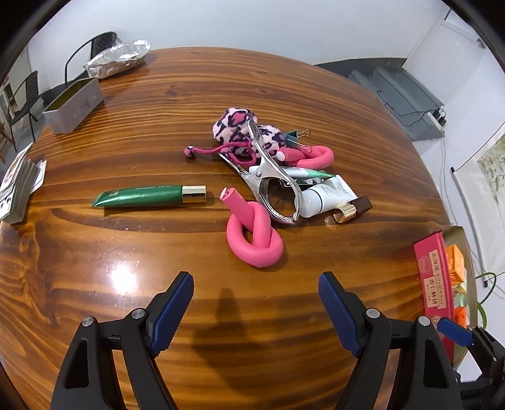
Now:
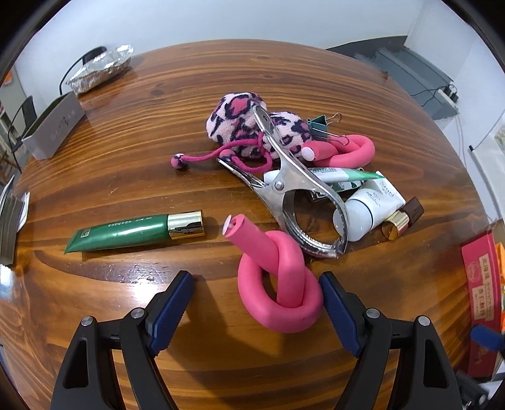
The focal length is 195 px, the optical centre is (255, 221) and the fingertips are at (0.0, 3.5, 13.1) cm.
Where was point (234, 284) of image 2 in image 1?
[222, 235]
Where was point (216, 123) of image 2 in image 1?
[220, 128]
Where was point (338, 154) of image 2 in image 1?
[304, 158]
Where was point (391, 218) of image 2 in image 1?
[340, 207]
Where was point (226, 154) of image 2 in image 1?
[225, 150]
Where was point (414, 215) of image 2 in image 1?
[361, 208]
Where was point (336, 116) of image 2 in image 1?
[306, 132]
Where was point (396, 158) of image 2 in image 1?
[360, 167]
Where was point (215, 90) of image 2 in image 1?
[220, 99]
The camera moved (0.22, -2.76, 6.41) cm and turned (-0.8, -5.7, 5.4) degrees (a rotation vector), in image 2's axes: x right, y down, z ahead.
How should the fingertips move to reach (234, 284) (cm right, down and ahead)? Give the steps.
In image 1: (222, 235)
Lens distortion: small
With the camera's turn undone = (222, 235) rotated by (0.8, 5.7, -5.4) degrees = (243, 234)
Parallax in y = 234 - 284 = -50 px
Pixels from centre = 234 - 221 = 13 px
Depth = (focal length * move down - pixels from centre * move ahead) / parallax = (195 * (-2.76) - 13 * 6.41) / (-50) = (-538.2 - 83.33) / (-50) = -621.53 / (-50) = 12.4 cm
Right of the camera = (x - centre x) * depth / focal length = (234 - 255) * 12.4 / 195 = -1.3 cm
Down from the camera = (y - centre y) * depth / focal length = (284 - 221) * 12.4 / 195 = 4.0 cm
From the fingertips = (right, down, depth) - fingertips = (-1.3, 4.0, 12.4) - (0.0, 3.5, 13.1) = (-1.3, 0.5, -0.7) cm
Is that point where the fingertips would close? yes
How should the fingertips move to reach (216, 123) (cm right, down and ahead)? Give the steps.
In image 1: (220, 128)
Lens distortion: significant, but it mostly cancels in the depth
With the camera's turn undone = (220, 128) rotated by (0.8, 5.7, -5.4) degrees = (231, 129)
Parallax in x = 231 - 216 = 15 px
Pixels from centre = 231 - 255 = -24 px
Depth = (focal length * move right - pixels from centre * move ahead) / parallax = (195 * 0.22 - (-24) * 6.41) / 15 = (42.9 - (-153.84)) / 15 = 196.74 / 15 = 13.1 cm
Right of the camera ≈ -3.0 cm
Down from the camera ≈ -7.4 cm
From the fingertips = (right, down, depth) - fingertips = (-3.0, -7.4, 13.1) - (0.0, 3.5, 13.1) = (-3.0, -10.9, 0.0) cm
Is that point where the fingertips would close? no
